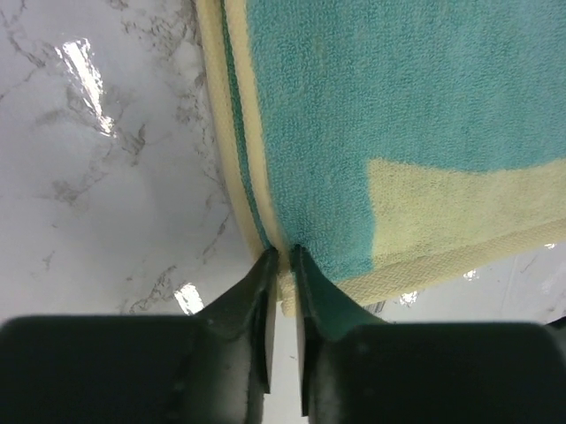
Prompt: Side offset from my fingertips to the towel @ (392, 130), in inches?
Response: Roughly 1.7 inches to the right.

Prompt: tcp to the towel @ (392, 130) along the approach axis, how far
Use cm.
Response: I'd say 3.0 centimeters.

